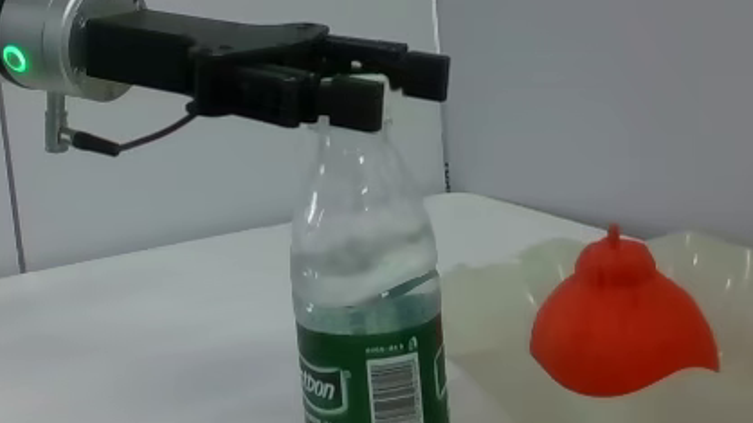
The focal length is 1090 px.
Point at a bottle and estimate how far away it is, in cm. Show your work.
Location: (364, 279)
Endpoints: (298, 330), (439, 318)
Apparent size = sqrt((439 - 298)**2 + (330 - 318)**2) = 142 px
Physical size ~ 5.6 cm
Distance = focal length * physical size / apparent size = 1090 * 5.6 / 142 = 43.0 cm
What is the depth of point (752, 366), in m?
0.54
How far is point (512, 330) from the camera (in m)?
0.56
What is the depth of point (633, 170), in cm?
83.7
